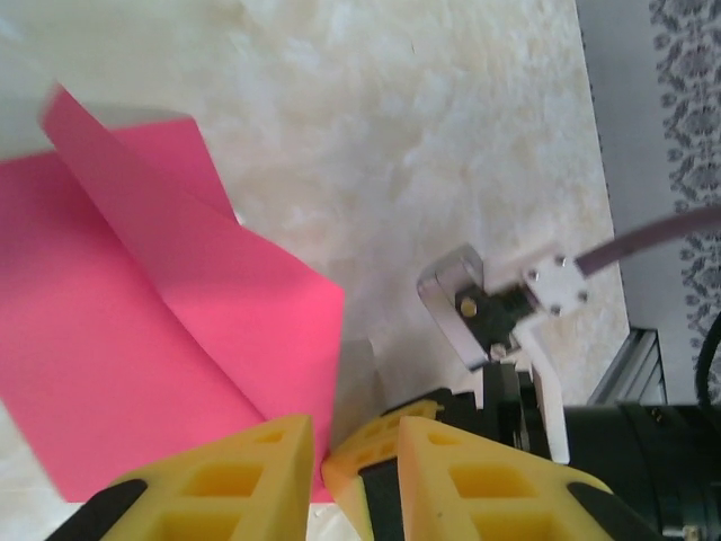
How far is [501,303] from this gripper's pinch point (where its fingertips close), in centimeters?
7.6

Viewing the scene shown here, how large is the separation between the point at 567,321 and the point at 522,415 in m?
0.268

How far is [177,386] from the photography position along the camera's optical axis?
16.6cm

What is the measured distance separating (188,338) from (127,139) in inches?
2.95

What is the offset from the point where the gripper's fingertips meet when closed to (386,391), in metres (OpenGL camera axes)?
(0.017, -0.029, -0.147)

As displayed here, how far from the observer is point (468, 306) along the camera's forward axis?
149mm

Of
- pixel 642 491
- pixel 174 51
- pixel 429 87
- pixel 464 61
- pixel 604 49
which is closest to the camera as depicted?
pixel 642 491

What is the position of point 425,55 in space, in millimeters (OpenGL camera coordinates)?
(43, 131, -265)

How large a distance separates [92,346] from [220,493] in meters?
0.099

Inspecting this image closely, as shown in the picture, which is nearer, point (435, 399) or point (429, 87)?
point (435, 399)

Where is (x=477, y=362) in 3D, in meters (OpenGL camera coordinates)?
(0.044, -0.031, -0.158)

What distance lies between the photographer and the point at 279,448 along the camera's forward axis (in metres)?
0.074

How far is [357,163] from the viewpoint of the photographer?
227mm

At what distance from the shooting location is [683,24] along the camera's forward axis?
0.434m

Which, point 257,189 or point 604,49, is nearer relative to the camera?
point 257,189

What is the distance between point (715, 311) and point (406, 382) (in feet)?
1.580

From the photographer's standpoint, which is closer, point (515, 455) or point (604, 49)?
point (515, 455)

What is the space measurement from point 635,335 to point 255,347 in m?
0.550

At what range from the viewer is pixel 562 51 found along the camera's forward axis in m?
0.395

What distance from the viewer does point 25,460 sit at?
13.4cm

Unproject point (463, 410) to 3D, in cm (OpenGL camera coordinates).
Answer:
(4.3, -5.3, -17.2)

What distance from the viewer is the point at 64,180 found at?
14.1 centimetres

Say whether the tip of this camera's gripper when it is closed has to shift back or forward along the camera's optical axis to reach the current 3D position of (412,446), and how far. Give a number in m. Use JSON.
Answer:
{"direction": "back", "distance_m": 0.018}

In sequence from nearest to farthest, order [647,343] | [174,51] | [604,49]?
[174,51]
[604,49]
[647,343]

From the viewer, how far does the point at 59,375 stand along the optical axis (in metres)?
0.140

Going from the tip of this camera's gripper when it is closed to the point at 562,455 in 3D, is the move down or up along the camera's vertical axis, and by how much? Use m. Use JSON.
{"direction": "down", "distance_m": 0.026}

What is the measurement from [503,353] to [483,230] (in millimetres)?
166
